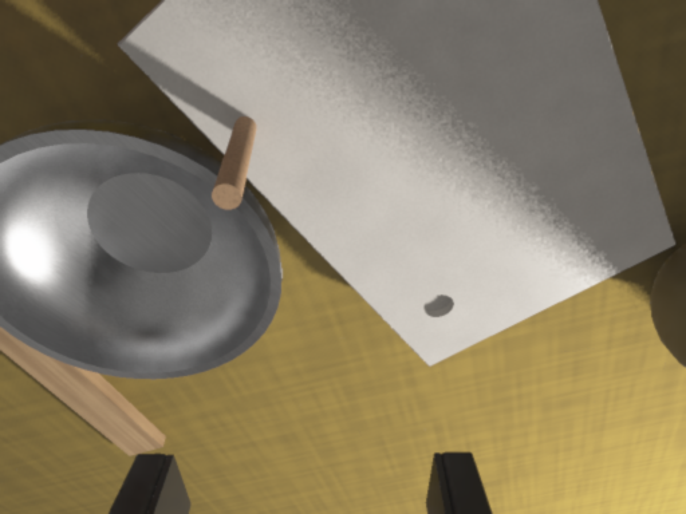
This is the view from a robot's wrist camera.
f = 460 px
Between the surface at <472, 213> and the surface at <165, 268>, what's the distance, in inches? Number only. 4.8
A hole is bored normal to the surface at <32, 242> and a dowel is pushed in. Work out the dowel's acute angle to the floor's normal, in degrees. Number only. 44
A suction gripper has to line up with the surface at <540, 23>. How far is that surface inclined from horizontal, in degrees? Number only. 0
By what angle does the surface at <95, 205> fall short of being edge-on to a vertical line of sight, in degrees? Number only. 89
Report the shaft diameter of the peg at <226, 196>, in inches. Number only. 0.2
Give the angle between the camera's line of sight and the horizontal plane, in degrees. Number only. 53
